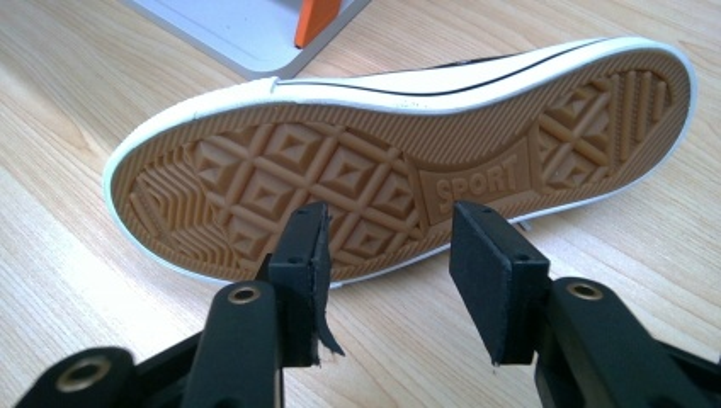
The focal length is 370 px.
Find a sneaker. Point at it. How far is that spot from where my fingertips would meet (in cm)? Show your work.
Where the fingertips would meet: at (389, 225), depth: about 11.2 cm
Sneaker: at (524, 133), depth: about 15.0 cm
Ahead = object depth - fingertip depth = 15.0 - 11.2 = 3.8 cm
Right of the fingertips: about 5.8 cm
Down from the fingertips: about -3.5 cm
Straight-line distance = sqrt(ahead^2 + right^2 + down^2) = sqrt(3.8^2 + 5.8^2 + (-3.5)^2) = 7.8 cm
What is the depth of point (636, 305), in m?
0.18
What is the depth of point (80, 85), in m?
0.24
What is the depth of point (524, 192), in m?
0.16
